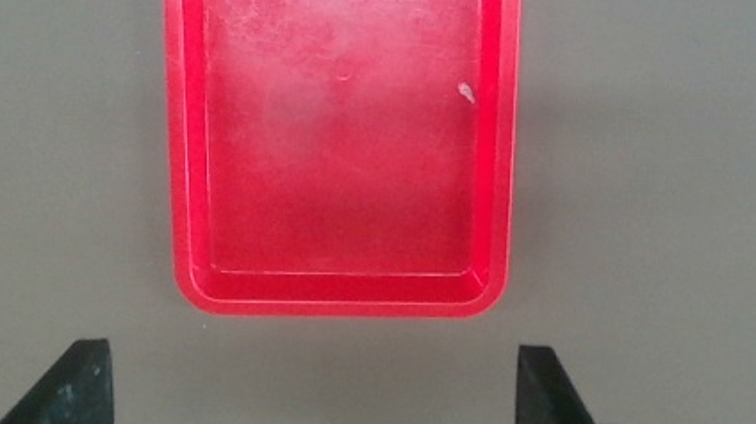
[request] What's the distance from the claw tips to the tray at (x=341, y=18)? Answer in centimetres. Answer in JSON.
[reply] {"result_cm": 40.0}
